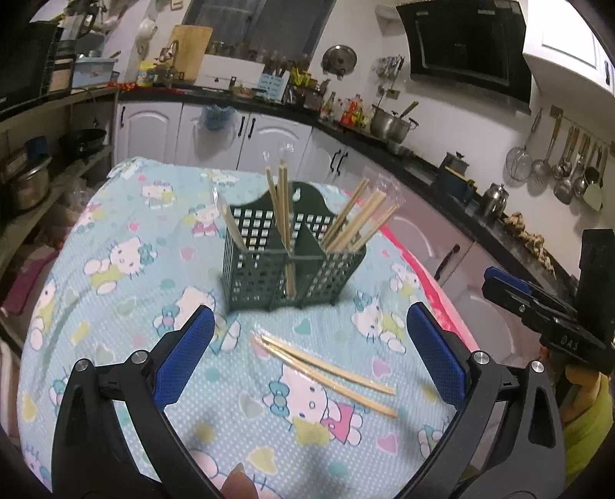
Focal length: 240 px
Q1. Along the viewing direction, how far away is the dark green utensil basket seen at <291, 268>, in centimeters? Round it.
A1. 30 cm

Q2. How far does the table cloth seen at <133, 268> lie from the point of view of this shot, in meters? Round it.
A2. 0.28 m

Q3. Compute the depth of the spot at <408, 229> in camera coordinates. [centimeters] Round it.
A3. 73 cm

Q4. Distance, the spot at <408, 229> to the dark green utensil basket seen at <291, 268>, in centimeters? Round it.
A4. 57 cm

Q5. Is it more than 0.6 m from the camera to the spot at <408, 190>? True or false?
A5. true

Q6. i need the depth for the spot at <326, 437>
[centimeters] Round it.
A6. 19 cm

